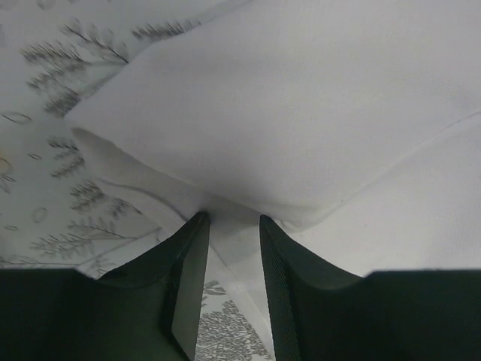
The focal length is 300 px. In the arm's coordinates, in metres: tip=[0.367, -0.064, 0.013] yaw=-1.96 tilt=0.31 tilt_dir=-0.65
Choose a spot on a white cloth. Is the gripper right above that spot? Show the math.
White cloth: at (304, 113)
Spot straight below the gripper: (231, 213)
Offset right in the picture ≈ 0.031 m
Offset up in the picture ≈ 0.053 m
Picture right, in the arm's axes = (cos(yaw), sin(yaw)) = (cos(-1.96), sin(-1.96)) = (-0.379, -0.925)
Picture up, in the arm's axes = (-sin(yaw), cos(yaw)) = (0.925, -0.379)
Move = offset right · picture right + offset up · picture up = 0.031 · (-0.379, -0.925) + 0.053 · (0.925, -0.379) = (0.037, -0.049) m
Target = tip + move = (0.367, -0.064) + (0.037, -0.049) = (0.404, -0.113) m
Length of the move = √(0.037² + (-0.049)²) = 0.061 m
Lined up (within 0.02 m)? 0.061 ≥ 0.02, so no
